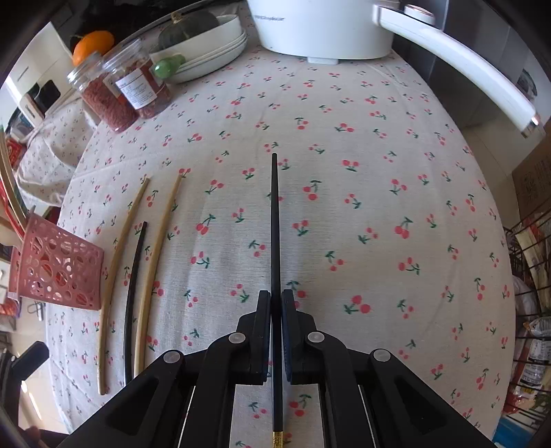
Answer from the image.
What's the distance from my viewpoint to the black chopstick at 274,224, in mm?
~144 mm
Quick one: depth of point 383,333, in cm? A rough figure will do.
~12 cm
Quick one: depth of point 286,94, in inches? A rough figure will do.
~8 in
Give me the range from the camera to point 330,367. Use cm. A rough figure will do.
~6 cm
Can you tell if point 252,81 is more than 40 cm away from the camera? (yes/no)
No
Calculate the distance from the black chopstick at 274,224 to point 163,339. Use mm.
~122 mm
